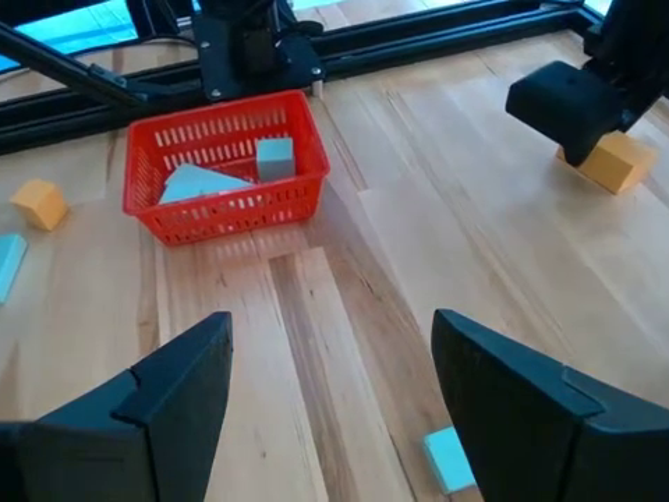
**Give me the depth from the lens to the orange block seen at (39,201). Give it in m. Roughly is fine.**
Around 0.38 meters.

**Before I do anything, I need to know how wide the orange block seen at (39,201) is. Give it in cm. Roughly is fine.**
Best guess: 4 centimeters.

